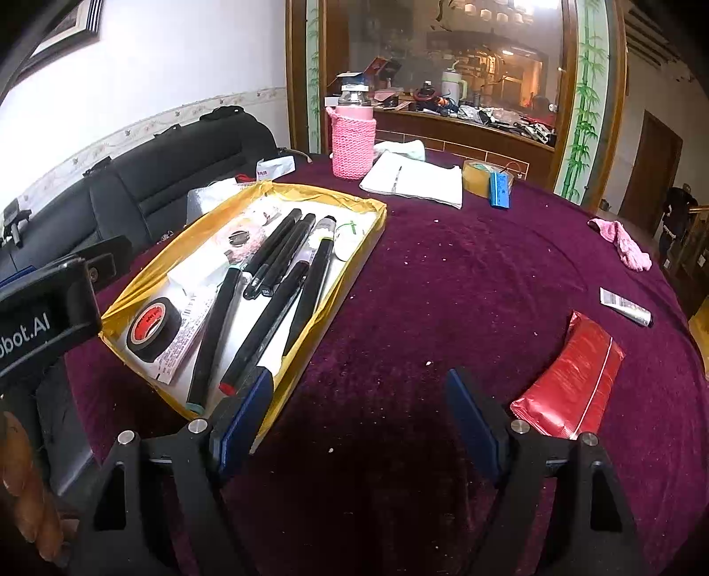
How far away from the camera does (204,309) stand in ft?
0.699

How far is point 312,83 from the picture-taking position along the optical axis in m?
1.243

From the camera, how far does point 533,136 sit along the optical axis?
0.845 metres

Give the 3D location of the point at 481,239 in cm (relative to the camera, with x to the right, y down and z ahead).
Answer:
(16.8, -8.1, 33.3)

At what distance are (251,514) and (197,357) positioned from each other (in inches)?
4.68

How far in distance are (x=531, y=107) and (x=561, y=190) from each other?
17.35 inches

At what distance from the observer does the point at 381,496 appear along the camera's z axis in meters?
0.128

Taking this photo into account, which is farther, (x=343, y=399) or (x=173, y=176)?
(x=173, y=176)

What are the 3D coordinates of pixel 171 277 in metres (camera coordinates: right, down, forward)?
(-0.182, -0.022, 0.225)

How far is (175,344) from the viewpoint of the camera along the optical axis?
0.190 m

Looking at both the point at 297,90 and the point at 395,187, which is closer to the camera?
the point at 395,187

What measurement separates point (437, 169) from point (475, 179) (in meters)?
0.094

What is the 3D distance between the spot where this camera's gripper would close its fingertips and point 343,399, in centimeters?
5.7

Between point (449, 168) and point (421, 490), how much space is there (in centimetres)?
59.0

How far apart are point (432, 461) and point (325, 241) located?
21.8 centimetres

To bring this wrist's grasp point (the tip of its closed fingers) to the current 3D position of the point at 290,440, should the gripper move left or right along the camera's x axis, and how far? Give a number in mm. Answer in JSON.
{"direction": "left", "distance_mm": 43}

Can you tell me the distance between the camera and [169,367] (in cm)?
17.7

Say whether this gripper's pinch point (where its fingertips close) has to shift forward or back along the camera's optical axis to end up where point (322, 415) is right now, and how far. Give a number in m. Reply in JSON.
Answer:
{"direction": "forward", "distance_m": 0.038}

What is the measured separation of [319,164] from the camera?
0.529 m

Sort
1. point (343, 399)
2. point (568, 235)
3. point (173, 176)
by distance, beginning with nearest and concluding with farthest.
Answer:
point (343, 399)
point (568, 235)
point (173, 176)

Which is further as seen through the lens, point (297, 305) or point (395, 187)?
point (395, 187)

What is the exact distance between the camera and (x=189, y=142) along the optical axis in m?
0.915

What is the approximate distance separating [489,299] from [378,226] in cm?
14.1

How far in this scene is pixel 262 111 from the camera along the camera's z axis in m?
1.370

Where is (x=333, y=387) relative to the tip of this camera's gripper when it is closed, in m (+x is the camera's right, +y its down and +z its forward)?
(-0.016, 0.024, 0.054)

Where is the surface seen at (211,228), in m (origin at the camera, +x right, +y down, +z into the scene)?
(-0.170, -0.084, 0.282)

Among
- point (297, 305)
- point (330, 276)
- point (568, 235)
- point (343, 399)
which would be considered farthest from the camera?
point (568, 235)
